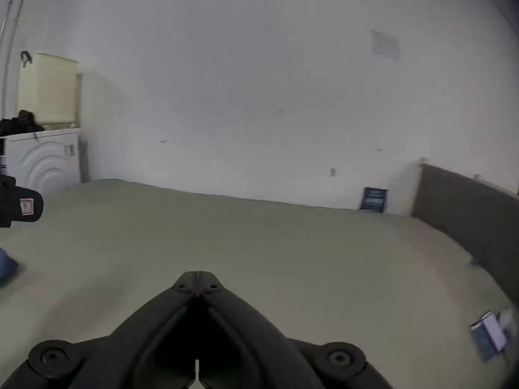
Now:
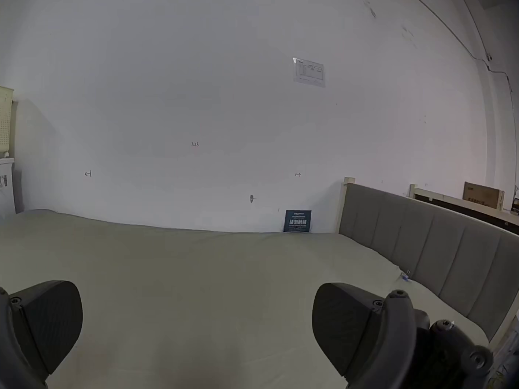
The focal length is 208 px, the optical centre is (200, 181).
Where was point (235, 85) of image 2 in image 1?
[314, 53]
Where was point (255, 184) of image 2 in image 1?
[336, 158]
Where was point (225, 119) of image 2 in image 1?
[306, 88]
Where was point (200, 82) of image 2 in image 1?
[279, 50]
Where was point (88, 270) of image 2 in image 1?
[170, 237]
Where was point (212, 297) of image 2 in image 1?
[307, 268]
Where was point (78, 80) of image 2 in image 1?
[148, 50]
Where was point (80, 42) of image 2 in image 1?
[145, 13]
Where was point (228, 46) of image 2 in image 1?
[303, 15]
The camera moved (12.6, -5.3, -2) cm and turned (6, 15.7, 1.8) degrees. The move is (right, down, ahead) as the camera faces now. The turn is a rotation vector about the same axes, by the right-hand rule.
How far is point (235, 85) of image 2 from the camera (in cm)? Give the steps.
In image 1: (314, 53)
Lens distortion: too large to triangulate
Estimated depth ≈ 108.5 cm
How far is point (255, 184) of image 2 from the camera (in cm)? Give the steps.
In image 1: (336, 158)
Lens distortion: too large to triangulate
Estimated depth ≈ 115.8 cm
